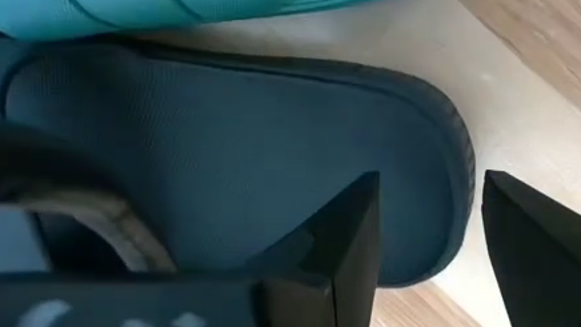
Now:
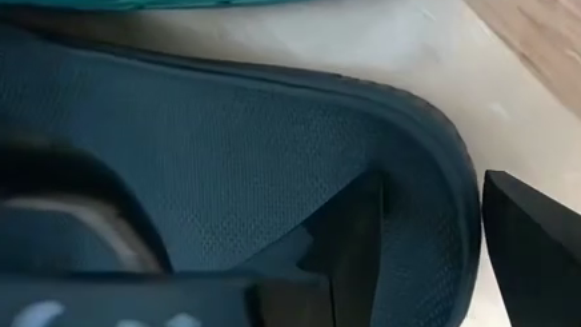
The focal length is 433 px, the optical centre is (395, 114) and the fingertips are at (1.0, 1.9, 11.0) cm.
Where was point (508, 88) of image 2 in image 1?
[494, 63]
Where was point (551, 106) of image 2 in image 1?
[525, 74]
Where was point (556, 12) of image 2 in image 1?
[527, 6]
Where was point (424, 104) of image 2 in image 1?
[425, 87]
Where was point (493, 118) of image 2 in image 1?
[484, 85]
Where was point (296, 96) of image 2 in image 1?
[329, 89]
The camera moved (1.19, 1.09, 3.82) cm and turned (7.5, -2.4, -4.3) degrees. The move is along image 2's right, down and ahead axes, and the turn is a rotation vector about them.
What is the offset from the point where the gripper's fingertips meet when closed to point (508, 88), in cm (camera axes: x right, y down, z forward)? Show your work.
Match in image 1: (494, 63)
Lens distortion: small
Without the rotation = (494, 63) rotated by (-7.5, 2.4, 4.3) degrees = (514, 128)
Disparity in y = 128 − 88 = 40 px
Pixels from centre = 128 − 114 = 14 px
Depth = (focal length × move down − pixels from centre × move ahead) / disparity = (433 × 1.09 − 14 × 3.82) / 40 = (471.97 − 53.48) / 40 = 418.49 / 40 = 10.5 cm
Right of the camera = (x − centre x) × depth / focal length = (508 − 395) × 10.5 / 433 = 2.7 cm
Down from the camera = (y − centre y) × depth / focal length = (88 − 114) × 10.5 / 433 = -0.6 cm
Offset = (right, down, depth) − fingertips = (2.7, -0.6, 10.5) − (1.0, 1.9, 11.0) = (1.7, -2.5, -0.5) cm
Between the fingers? no
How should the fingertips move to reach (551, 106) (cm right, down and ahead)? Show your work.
Match in image 1: (525, 74)
Lens distortion: small
Without the rotation = (525, 74) rotated by (-7.5, 2.4, 4.3) degrees = (545, 141)
Disparity in y = 141 − 106 = 35 px
Pixels from centre = 141 − 114 = 27 px
Depth = (focal length × move down − pixels from centre × move ahead) / disparity = (433 × 1.09 − 27 × 3.82) / 35 = (471.97 − 103.14) / 35 = 368.83 / 35 = 10.5 cm
Right of the camera = (x − centre x) × depth / focal length = (551 − 395) × 10.5 / 433 = 3.8 cm
Down from the camera = (y − centre y) × depth / focal length = (106 − 114) × 10.5 / 433 = -0.2 cm
Offset = (right, down, depth) − fingertips = (3.8, -0.2, 10.5) − (1.0, 1.9, 11.0) = (2.8, -2.1, -0.5) cm
Between the fingers? no
